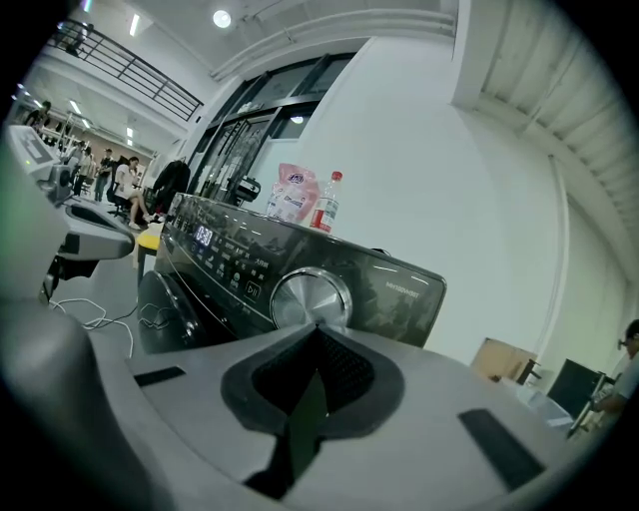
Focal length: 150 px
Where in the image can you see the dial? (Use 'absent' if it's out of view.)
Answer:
311,297
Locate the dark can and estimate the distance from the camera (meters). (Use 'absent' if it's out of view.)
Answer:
absent
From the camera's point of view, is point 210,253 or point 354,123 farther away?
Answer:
Point 354,123
